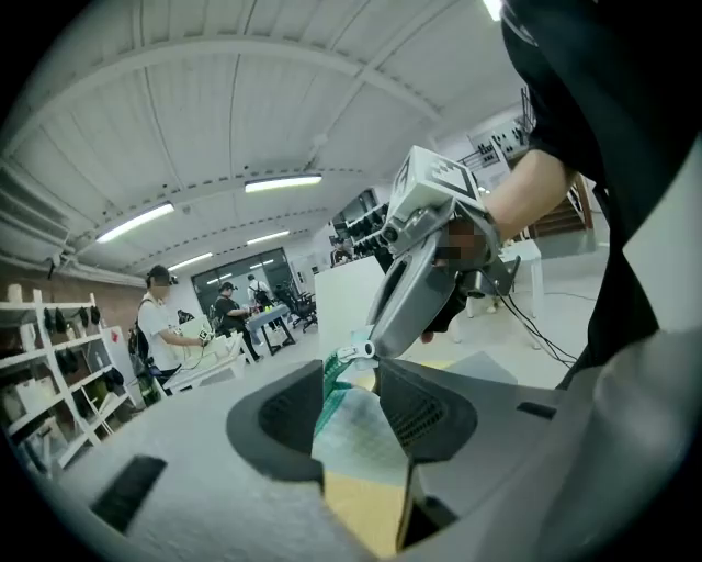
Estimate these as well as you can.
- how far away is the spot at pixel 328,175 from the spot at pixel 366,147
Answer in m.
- Just about 0.927 metres.
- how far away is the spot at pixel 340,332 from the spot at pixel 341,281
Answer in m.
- Just about 0.094 metres.
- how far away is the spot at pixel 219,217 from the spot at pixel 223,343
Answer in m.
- Just about 3.201 metres.
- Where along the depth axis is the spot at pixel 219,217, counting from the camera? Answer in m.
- Its depth is about 2.844 metres.
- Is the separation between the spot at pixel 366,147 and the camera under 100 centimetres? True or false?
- False
